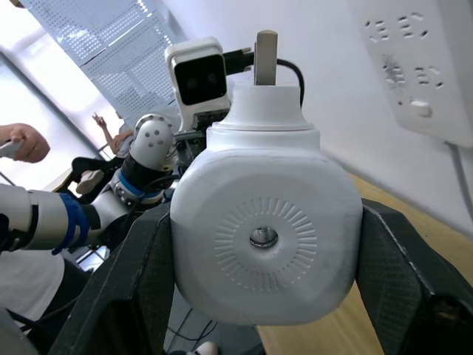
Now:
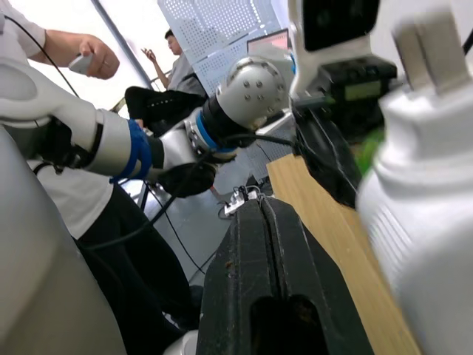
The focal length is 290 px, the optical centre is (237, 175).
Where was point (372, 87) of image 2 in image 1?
hidden
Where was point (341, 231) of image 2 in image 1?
hidden
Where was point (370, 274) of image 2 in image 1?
hidden
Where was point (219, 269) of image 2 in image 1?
on the gripper
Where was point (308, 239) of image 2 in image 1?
on the gripper
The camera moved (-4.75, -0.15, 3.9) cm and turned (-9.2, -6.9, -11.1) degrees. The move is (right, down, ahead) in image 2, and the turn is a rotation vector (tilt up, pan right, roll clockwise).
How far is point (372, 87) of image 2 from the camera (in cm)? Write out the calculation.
In image 1: hidden, so can't triangulate
Depth: about 15.2 cm
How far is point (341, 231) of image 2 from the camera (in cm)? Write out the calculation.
In image 1: hidden, so can't triangulate
Depth: about 44.2 cm
